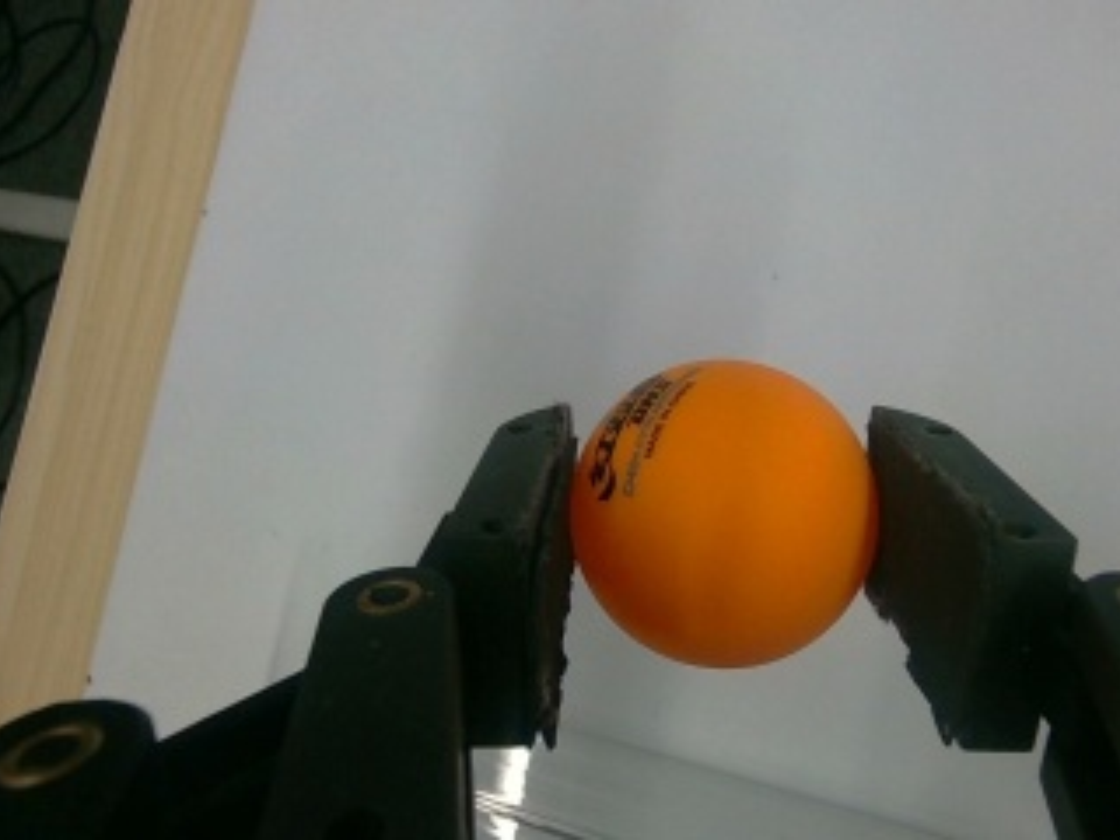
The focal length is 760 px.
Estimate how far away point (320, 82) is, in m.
0.32
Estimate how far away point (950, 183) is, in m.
0.25
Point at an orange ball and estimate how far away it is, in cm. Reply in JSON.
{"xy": [722, 491], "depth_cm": 7.7}
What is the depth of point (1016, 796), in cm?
23.0
